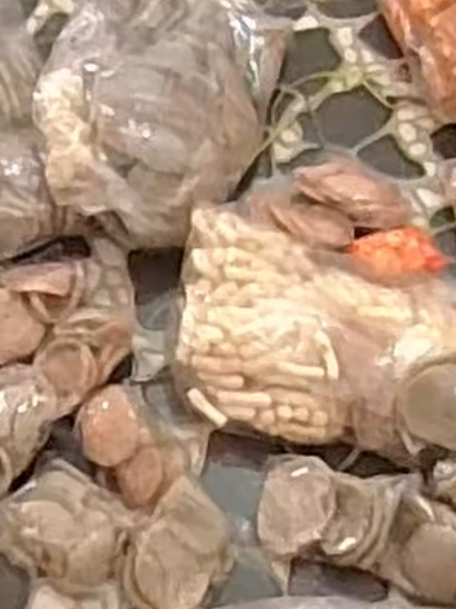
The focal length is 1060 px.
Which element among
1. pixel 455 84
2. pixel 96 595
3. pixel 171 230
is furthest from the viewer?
pixel 455 84

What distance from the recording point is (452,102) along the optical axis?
975 mm

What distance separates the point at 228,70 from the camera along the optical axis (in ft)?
3.21

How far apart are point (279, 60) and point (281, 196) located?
0.15 meters

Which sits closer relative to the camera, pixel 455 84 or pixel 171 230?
pixel 171 230

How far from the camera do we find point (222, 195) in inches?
37.00

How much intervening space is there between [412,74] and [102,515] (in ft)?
1.75

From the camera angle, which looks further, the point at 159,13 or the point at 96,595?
the point at 159,13

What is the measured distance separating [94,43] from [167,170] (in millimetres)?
145

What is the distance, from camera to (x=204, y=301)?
2.775 ft

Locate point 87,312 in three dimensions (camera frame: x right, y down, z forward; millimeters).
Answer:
(-114, 6, 867)

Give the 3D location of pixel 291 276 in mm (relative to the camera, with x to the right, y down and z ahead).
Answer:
(53, -23, 884)

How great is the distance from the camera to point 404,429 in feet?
2.63

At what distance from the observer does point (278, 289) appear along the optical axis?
0.87 m

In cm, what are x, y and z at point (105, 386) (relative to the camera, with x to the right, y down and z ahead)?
(-9.6, 6.4, 83.7)

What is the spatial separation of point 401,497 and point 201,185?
0.30 metres

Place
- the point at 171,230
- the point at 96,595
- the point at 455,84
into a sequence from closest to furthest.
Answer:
1. the point at 96,595
2. the point at 171,230
3. the point at 455,84

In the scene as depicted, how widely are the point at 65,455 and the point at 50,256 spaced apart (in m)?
0.19

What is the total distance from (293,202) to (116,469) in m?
0.28

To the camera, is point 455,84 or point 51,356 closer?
point 51,356

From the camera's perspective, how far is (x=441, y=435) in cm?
79.5

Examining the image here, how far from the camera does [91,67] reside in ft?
3.01

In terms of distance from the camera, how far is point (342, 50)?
1070 millimetres
